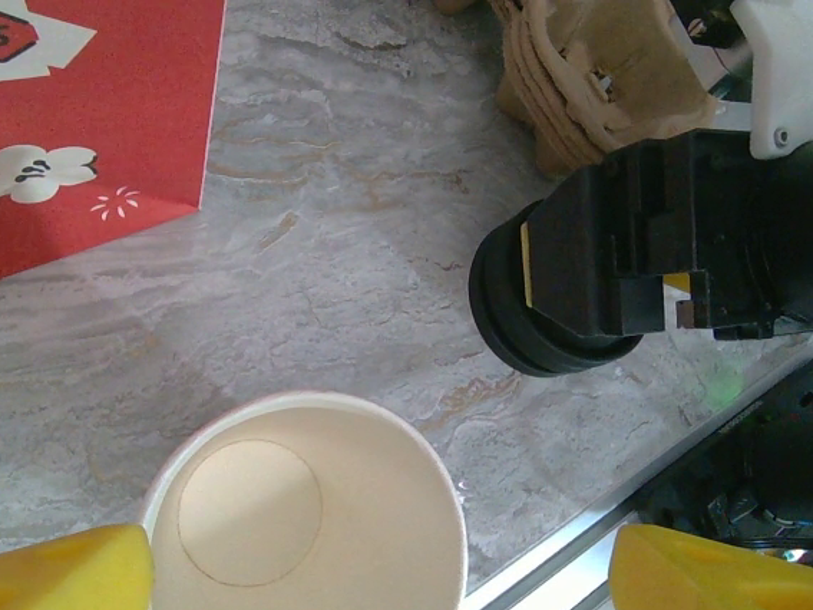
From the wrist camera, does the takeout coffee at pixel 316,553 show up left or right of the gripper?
Left.
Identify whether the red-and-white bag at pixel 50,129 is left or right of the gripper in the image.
Left.
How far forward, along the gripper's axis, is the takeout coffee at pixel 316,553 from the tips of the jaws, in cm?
10.6 cm.
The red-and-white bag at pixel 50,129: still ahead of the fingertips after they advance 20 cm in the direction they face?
No.
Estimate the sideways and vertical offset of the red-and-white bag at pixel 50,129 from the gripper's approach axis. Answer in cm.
Left: 9.2 cm and up: 5.9 cm.
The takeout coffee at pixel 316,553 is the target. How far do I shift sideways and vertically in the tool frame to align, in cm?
Left: 2.6 cm and down: 10.9 cm.
